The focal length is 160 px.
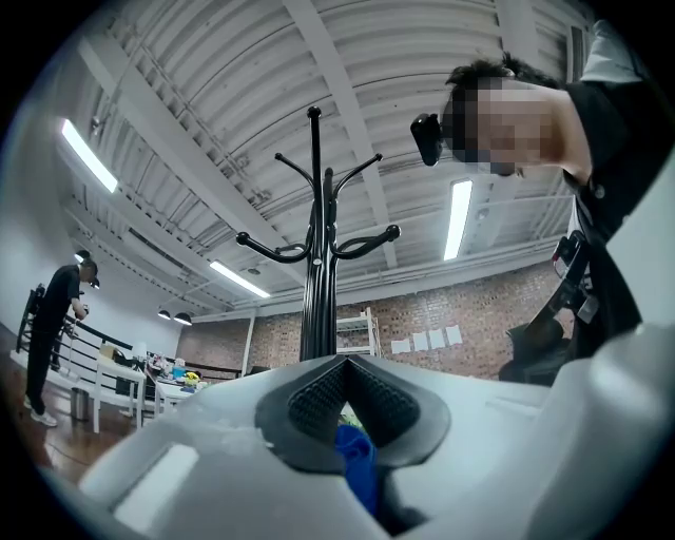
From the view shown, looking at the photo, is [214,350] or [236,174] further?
[214,350]

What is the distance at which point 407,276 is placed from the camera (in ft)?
8.714

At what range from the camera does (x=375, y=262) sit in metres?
2.976

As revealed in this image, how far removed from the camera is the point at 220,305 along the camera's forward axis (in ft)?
13.347

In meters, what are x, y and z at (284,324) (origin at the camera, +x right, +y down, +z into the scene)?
(-1.374, 1.095, 3.416)

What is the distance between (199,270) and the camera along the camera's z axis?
256.5cm

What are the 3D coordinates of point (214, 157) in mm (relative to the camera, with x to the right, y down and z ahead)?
(-1442, -1321, 1226)

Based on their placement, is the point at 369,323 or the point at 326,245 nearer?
the point at 326,245

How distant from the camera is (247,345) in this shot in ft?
11.132

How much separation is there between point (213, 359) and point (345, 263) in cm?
470.9

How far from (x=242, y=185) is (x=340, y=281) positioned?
2108mm

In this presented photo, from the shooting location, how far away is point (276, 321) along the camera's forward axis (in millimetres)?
3532

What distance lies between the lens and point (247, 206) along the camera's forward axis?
175.7 centimetres

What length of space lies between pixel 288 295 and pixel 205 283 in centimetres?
202.6

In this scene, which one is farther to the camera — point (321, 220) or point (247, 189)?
point (247, 189)

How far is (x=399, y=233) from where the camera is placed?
0.721ft

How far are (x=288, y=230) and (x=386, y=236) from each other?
2.317m

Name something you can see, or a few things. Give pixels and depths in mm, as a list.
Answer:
- rack (316,263): 237 mm
